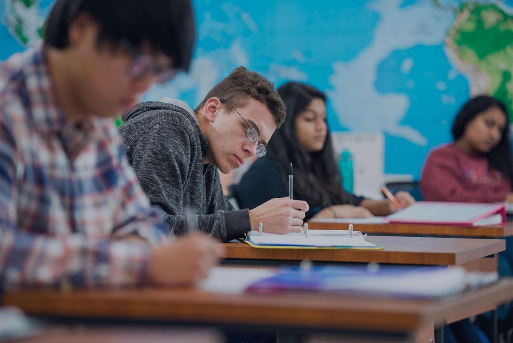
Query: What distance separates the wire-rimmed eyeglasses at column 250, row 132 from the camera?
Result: ~2.68 metres
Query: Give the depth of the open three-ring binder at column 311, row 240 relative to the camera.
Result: ~2.50 metres
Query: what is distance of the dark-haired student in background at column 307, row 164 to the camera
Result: ~3.66 metres
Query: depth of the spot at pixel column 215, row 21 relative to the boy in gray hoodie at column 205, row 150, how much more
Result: ~2.57 metres
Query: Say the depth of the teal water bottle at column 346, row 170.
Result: ~4.86 metres
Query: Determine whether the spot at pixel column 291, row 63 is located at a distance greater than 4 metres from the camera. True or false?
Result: true
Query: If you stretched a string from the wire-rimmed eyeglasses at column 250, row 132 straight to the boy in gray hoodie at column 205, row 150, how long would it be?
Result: ~0.14 metres
